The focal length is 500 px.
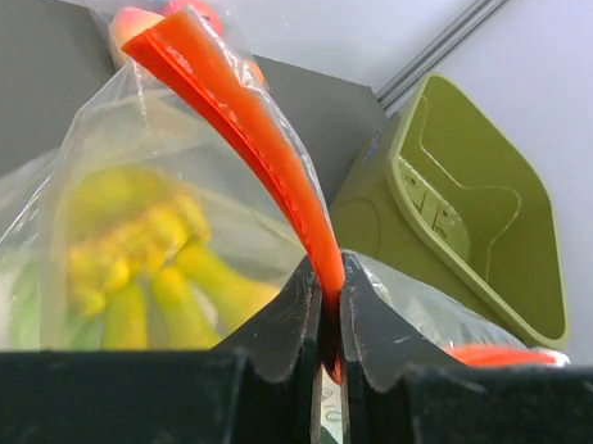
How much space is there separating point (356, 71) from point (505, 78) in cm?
25.7

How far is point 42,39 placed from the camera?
51.0 cm

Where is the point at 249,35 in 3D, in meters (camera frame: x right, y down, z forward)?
(-0.067, -0.269, 0.714)

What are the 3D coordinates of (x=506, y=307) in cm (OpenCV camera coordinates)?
(19.6, 8.0, 46.0)

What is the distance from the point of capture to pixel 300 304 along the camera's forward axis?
10.4 centimetres

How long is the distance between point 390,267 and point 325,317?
401mm

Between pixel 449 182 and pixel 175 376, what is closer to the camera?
pixel 175 376

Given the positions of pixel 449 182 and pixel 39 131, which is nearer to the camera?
pixel 39 131

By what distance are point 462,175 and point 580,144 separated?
7.10 inches

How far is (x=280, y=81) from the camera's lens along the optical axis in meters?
0.76

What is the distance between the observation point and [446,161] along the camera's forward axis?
793mm

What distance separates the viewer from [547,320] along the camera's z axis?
547mm

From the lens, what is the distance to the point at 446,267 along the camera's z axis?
45.8 centimetres

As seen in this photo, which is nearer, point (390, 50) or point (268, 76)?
point (268, 76)

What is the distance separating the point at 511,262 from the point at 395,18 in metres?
0.43

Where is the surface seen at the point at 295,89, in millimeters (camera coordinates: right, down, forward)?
(0, -207, 775)

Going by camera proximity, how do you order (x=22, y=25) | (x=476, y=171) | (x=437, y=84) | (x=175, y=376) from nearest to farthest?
(x=175, y=376) < (x=22, y=25) < (x=437, y=84) < (x=476, y=171)

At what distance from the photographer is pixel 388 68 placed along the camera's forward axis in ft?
3.03

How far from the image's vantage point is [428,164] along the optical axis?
2.641 feet

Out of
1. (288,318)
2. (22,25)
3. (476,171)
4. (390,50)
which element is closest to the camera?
(288,318)

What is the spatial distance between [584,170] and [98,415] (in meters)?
0.83

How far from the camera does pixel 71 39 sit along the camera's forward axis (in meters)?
0.54

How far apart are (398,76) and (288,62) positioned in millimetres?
256
